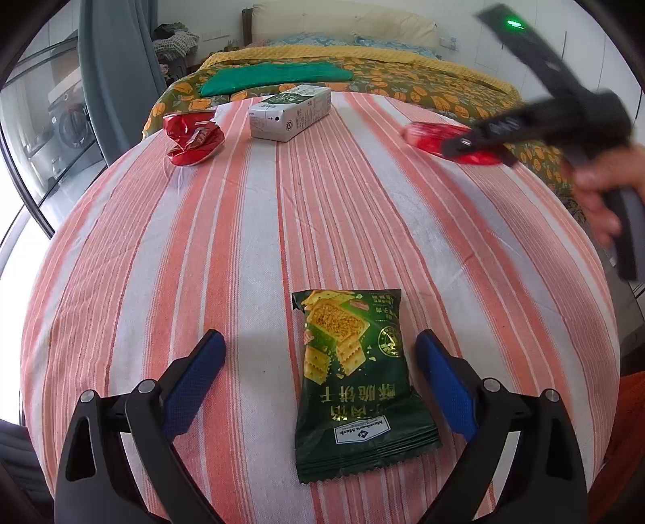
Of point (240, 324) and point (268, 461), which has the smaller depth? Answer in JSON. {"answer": "point (268, 461)"}
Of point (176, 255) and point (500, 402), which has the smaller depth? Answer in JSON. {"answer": "point (500, 402)"}
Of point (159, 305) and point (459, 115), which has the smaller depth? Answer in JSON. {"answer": "point (159, 305)"}
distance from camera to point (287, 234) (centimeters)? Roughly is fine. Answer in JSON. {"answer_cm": 15}
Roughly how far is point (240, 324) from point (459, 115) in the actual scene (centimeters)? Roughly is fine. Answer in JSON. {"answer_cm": 60}
